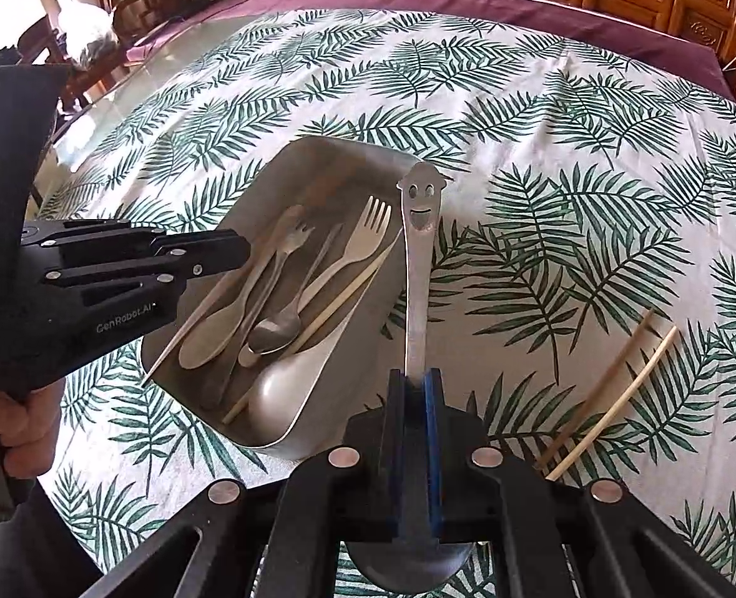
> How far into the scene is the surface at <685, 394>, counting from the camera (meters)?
0.184 meters
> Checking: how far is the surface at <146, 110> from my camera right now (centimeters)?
48.9 centimeters
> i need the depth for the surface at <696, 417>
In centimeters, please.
17.4 centimeters
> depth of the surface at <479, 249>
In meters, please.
0.264 meters
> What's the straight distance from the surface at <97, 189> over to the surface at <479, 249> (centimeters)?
48.1 centimeters
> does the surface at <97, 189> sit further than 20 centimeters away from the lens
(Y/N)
Y
